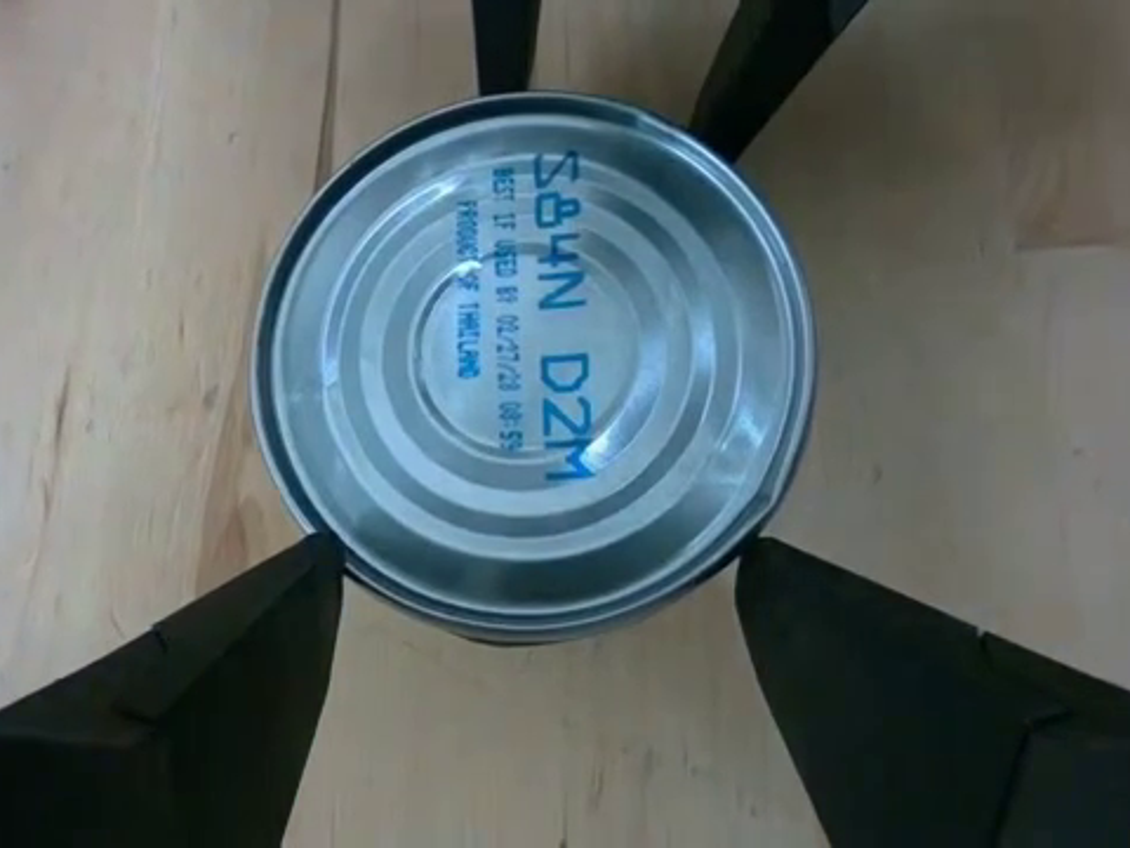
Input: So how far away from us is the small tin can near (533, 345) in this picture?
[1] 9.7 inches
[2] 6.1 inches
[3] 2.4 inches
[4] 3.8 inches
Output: [4]
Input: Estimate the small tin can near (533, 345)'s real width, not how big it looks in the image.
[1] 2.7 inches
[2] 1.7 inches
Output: [1]
